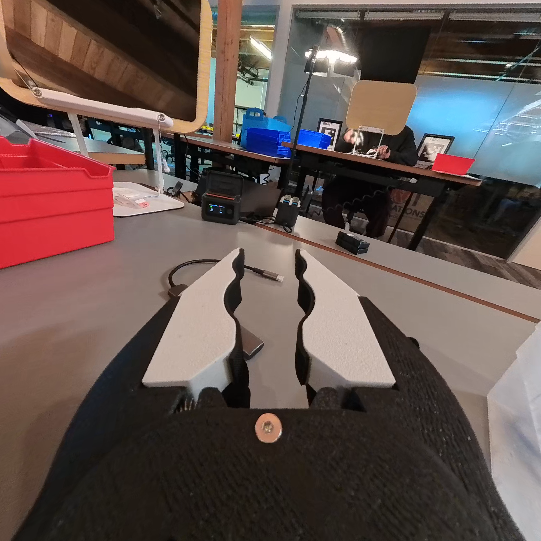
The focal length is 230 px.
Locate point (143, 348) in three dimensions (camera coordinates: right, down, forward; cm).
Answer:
(-4.1, 2.5, 7.3)

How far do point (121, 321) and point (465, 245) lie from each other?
4.230 meters

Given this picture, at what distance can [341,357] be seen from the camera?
2.75 inches

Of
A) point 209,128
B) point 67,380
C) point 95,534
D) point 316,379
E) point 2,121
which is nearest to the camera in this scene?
point 95,534

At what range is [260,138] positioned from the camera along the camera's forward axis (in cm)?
173.7

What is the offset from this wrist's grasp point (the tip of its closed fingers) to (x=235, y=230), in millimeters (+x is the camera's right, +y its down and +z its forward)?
(-70, -66, 298)

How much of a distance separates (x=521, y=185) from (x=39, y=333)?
4.283 m

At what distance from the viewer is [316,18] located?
303.4 cm

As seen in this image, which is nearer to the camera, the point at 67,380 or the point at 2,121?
the point at 67,380

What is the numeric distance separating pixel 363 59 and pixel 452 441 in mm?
1698

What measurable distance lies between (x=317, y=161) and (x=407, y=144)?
0.875 metres

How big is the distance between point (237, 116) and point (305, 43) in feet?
4.937

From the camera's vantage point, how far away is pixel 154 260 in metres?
0.308

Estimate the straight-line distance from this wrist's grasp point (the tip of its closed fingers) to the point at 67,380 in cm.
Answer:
16.8

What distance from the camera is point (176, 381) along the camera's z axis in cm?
6.4

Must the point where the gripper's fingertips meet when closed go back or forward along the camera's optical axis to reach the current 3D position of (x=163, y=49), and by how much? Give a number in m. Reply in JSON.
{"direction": "forward", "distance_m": 0.248}

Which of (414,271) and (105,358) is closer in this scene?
(105,358)

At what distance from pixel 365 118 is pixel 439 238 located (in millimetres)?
2825

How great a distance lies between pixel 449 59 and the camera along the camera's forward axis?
8.622 feet

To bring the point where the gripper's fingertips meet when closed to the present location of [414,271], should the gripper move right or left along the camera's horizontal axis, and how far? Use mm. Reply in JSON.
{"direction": "right", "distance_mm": 272}

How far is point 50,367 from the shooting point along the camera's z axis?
0.164 metres

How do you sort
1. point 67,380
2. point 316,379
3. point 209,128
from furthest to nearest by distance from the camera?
point 209,128
point 67,380
point 316,379

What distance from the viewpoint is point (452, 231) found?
10.711 feet

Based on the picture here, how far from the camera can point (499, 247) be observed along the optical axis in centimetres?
306.6

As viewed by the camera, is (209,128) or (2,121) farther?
(209,128)

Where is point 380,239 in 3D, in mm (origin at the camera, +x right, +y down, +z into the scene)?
(1338, -383, 2768)

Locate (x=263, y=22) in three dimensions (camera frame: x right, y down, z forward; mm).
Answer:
(-108, -3590, 3288)
